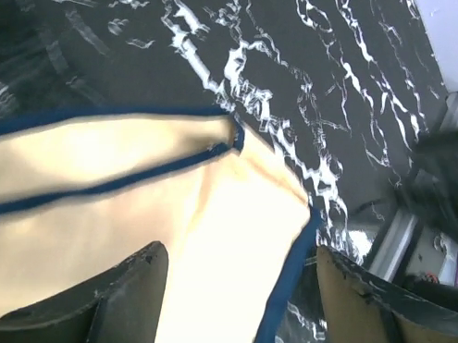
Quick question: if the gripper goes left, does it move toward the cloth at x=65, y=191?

yes

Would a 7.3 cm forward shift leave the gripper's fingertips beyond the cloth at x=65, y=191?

yes

